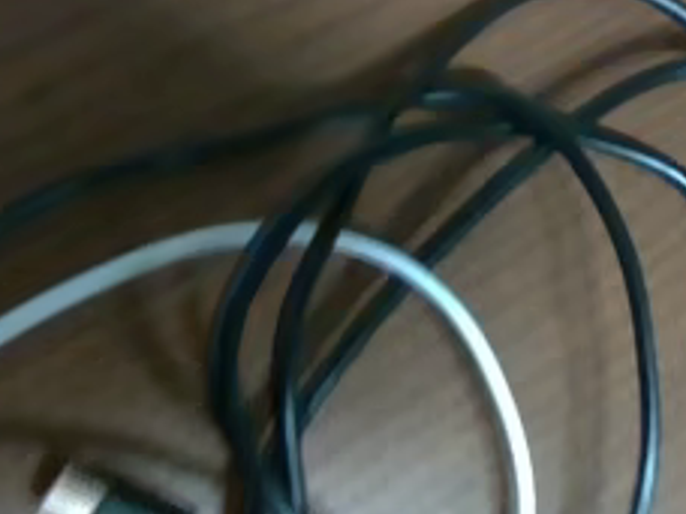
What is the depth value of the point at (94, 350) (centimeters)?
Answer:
16.3
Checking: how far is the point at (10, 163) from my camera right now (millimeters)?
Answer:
163
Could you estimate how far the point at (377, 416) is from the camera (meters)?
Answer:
0.171
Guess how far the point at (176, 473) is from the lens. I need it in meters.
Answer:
0.164
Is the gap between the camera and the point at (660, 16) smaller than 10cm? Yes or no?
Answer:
No
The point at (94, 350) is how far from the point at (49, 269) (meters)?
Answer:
0.014
